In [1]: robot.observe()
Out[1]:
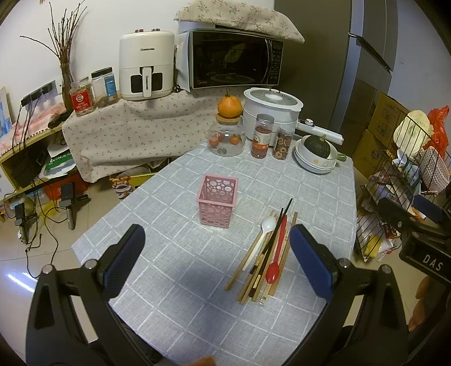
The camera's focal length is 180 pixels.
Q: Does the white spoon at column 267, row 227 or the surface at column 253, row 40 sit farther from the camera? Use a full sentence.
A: Depth comparison of the white spoon at column 267, row 227 and the surface at column 253, row 40: the farther is the surface at column 253, row 40.
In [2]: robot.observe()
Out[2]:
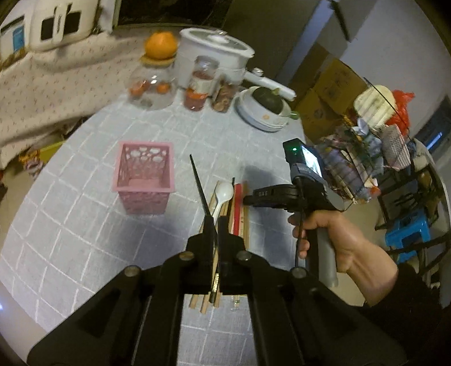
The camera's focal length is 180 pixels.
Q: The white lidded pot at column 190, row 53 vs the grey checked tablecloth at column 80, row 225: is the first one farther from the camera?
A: Yes
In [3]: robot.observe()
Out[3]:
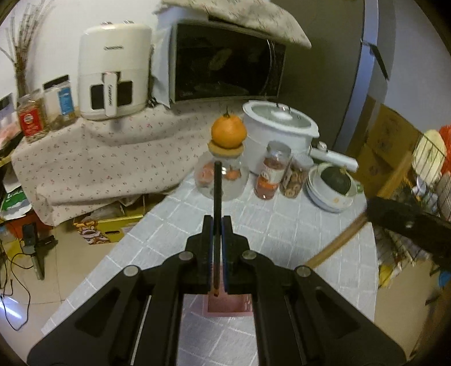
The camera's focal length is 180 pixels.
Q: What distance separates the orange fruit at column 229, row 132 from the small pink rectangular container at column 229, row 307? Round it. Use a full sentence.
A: A straight line from the orange fruit at column 229, row 132 to the small pink rectangular container at column 229, row 307 would be 33 centimetres long.
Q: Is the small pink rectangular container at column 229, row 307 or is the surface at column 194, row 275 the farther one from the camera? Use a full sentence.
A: Comparing how far the small pink rectangular container at column 229, row 307 and the surface at column 194, row 275 are from the camera, the farther is the small pink rectangular container at column 229, row 307.
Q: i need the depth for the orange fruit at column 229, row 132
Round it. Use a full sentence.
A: The orange fruit at column 229, row 132 sits 36 centimetres from the camera.
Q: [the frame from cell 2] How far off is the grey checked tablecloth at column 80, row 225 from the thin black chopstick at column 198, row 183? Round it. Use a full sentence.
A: Taking depth into account, the thin black chopstick at column 198, row 183 and the grey checked tablecloth at column 80, row 225 are 24 centimetres apart.
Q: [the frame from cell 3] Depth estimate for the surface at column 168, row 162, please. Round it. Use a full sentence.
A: The surface at column 168, row 162 appears at a camera distance of 59 centimetres.
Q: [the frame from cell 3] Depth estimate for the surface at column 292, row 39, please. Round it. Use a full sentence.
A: From the lens, the surface at column 292, row 39 is about 46 centimetres away.
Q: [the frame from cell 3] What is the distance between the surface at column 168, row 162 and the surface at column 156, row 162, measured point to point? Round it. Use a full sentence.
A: From the surface at column 168, row 162 to the surface at column 156, row 162 it is 4 centimetres.
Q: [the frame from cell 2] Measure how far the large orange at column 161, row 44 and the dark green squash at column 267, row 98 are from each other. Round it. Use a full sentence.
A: distance from the large orange at column 161, row 44 to the dark green squash at column 267, row 98 is roughly 31 centimetres
